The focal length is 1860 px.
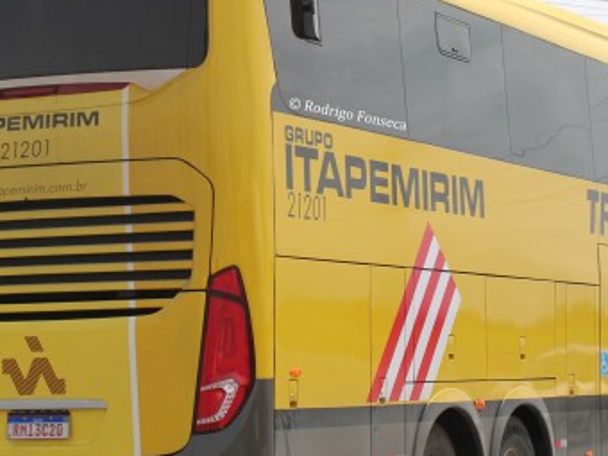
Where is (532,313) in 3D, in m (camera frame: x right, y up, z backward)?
(1.71, -0.64, -13.95)

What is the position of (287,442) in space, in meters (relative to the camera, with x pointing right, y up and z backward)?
(-0.10, -1.21, -10.49)

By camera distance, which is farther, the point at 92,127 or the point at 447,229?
the point at 447,229

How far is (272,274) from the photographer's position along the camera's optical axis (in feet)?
34.4

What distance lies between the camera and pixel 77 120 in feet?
34.9

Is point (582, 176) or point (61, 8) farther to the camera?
point (582, 176)

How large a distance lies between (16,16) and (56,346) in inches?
76.7

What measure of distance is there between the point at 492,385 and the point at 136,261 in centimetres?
369

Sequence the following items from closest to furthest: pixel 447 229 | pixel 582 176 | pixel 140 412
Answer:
pixel 140 412 → pixel 447 229 → pixel 582 176

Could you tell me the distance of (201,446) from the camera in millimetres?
10258

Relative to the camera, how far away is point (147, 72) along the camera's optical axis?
1054 centimetres

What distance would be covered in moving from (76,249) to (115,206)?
1.12 ft

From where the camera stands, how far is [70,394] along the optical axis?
10500 millimetres

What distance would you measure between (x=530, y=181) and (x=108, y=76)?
4.46 metres

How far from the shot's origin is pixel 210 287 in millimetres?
10315

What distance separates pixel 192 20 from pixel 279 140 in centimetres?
84

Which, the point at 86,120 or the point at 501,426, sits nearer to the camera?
the point at 86,120

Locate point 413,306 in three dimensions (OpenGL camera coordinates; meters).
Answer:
(0.72, -0.51, -12.13)

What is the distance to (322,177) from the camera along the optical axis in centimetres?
1113

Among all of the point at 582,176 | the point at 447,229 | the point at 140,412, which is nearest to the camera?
the point at 140,412

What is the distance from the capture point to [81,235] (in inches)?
416

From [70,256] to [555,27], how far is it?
19.2 feet

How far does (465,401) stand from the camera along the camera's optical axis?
41.7 feet
